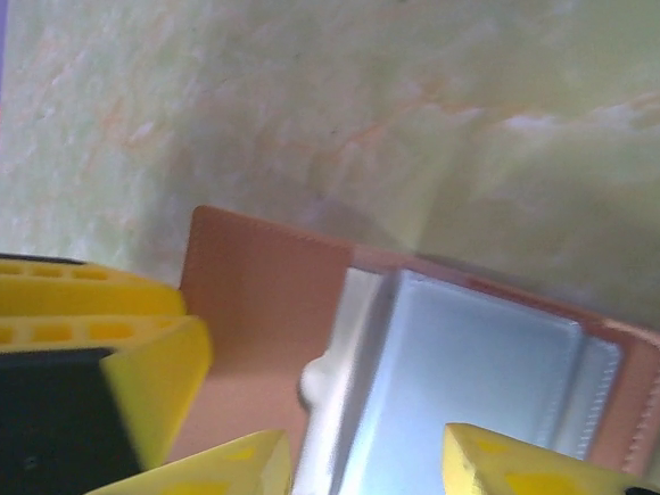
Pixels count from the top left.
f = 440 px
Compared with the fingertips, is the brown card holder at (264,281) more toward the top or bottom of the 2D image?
top
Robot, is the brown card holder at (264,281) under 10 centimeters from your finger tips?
yep
